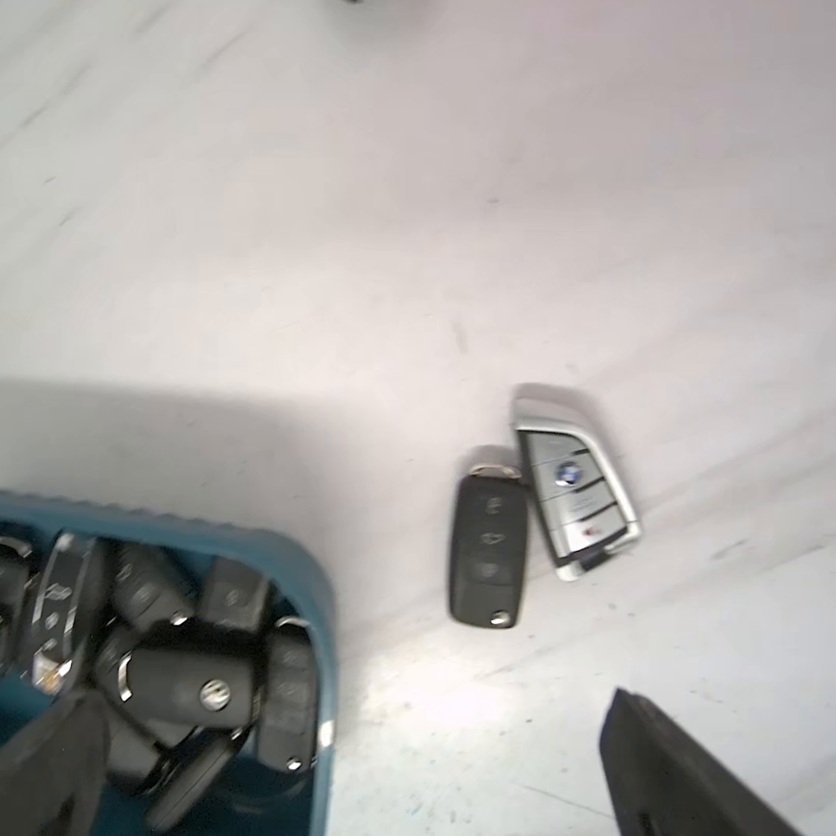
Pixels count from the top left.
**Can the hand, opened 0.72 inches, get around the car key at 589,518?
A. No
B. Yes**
A

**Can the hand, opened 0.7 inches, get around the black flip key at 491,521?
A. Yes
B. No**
B

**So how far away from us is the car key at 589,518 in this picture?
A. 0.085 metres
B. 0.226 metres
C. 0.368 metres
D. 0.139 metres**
B

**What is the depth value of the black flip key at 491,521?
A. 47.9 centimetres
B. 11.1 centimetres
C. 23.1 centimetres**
C

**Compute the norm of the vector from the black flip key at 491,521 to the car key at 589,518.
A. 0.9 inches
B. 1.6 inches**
B

